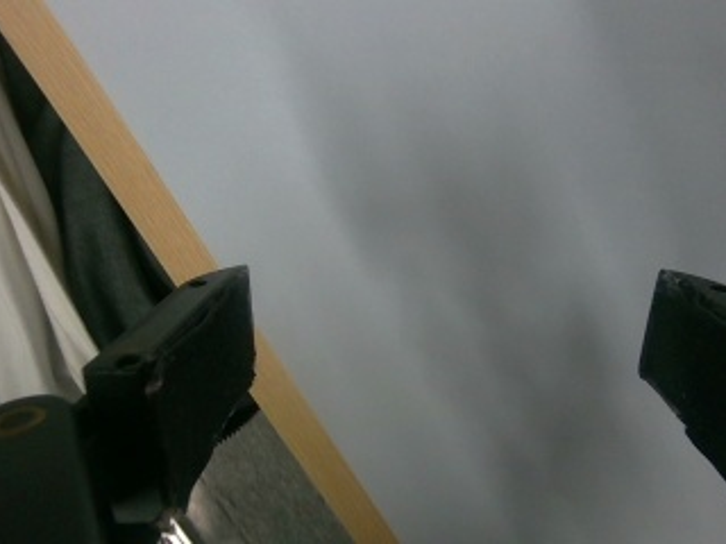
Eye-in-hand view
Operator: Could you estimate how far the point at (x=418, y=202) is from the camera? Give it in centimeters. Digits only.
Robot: 13.7
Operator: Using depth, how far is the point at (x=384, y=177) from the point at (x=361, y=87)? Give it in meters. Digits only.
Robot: 0.025
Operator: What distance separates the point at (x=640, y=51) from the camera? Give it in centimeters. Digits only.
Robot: 11.3
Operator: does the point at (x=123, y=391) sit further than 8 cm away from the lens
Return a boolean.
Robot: False
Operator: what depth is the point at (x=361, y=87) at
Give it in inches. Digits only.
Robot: 5.1
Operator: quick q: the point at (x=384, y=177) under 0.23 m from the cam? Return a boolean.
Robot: True
